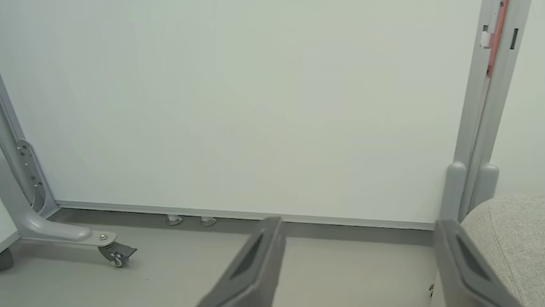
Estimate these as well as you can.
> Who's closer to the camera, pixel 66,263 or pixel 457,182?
pixel 457,182
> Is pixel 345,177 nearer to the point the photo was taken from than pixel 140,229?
yes
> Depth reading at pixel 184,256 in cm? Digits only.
89.9
